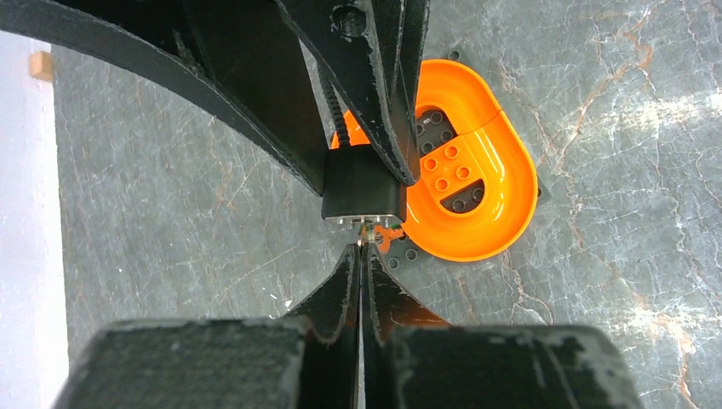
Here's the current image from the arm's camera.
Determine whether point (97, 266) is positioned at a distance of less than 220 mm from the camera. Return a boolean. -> False
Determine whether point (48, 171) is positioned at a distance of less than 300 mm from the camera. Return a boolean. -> False
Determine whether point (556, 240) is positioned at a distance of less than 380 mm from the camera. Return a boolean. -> True
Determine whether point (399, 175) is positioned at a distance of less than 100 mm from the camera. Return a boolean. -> False
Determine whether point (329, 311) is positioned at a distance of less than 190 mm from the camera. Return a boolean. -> True
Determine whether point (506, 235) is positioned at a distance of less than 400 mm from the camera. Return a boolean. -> True
